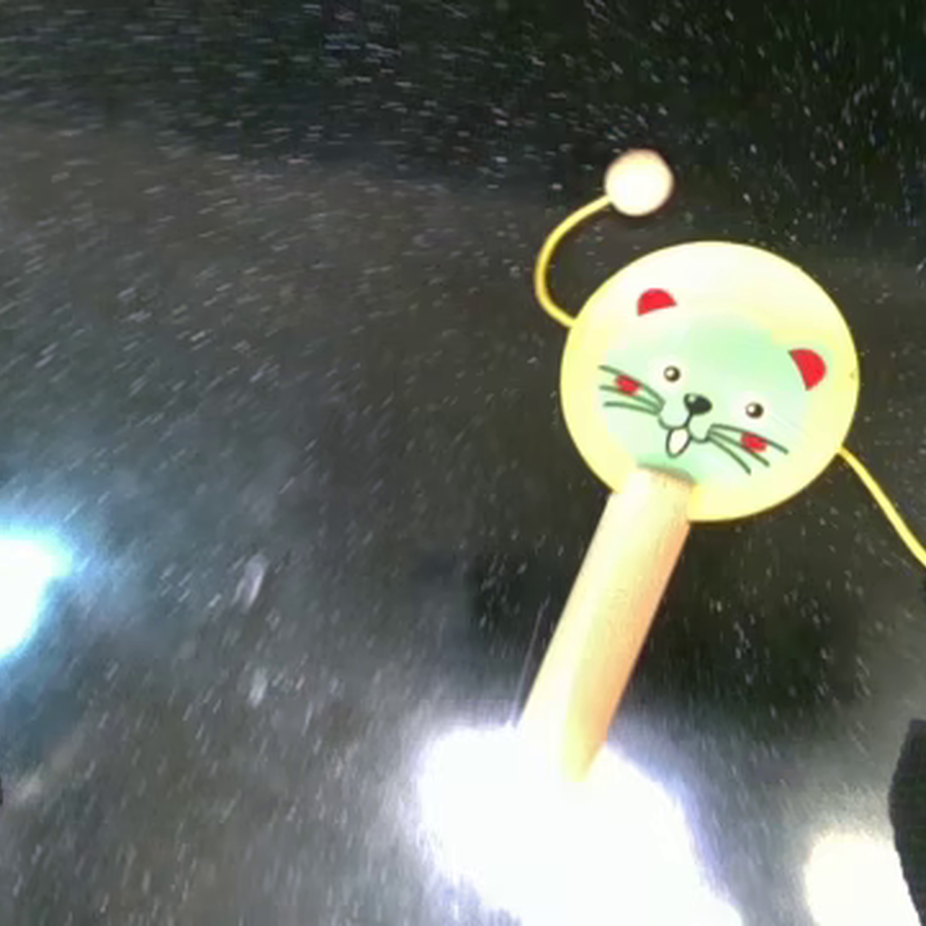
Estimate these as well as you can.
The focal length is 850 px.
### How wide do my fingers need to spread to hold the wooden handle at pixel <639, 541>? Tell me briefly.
That'd be about 1.4 cm.

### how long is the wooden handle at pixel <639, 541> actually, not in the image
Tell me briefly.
Maybe 5.2 cm.

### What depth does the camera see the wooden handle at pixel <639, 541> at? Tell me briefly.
Around 14.5 cm.

